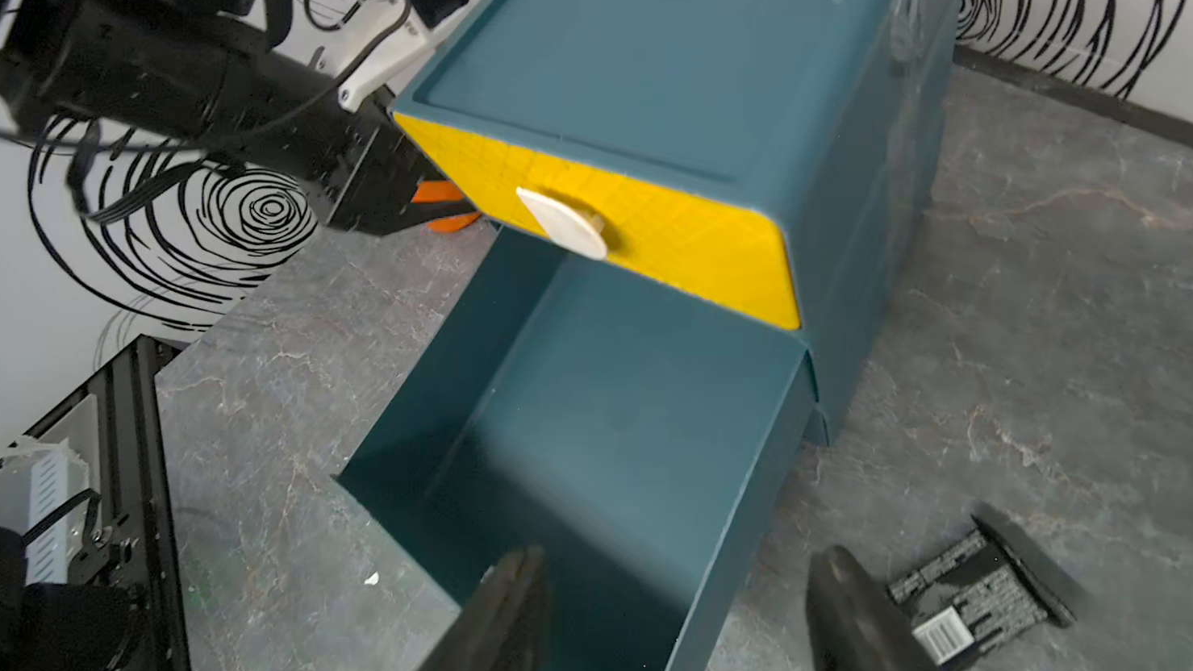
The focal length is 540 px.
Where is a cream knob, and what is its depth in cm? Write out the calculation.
Pixel: (564, 221)
Opposite edges: (517, 194), (607, 255)
Apparent size = √((607 − 517)² + (255 − 194)²) = 109 px
Actual size ≈ 4.3 cm
Distance from the camera = focal length × actual size ÷ apparent size = 540 × 4.3 ÷ 109 = 21.3 cm
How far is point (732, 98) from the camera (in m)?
0.173
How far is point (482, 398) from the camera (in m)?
0.326
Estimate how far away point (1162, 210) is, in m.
0.335
